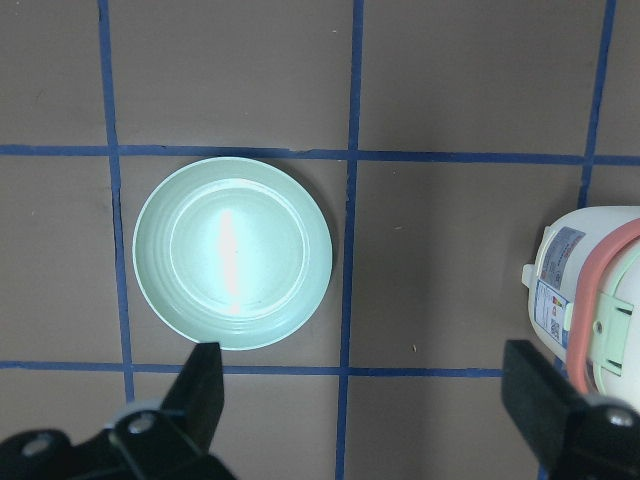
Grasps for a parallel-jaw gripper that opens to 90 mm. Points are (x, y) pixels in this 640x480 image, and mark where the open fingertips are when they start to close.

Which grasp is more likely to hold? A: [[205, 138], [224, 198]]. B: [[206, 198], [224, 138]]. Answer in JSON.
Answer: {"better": "A", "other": "slips"}

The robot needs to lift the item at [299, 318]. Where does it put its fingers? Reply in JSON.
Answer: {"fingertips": [[156, 175], [188, 207]]}

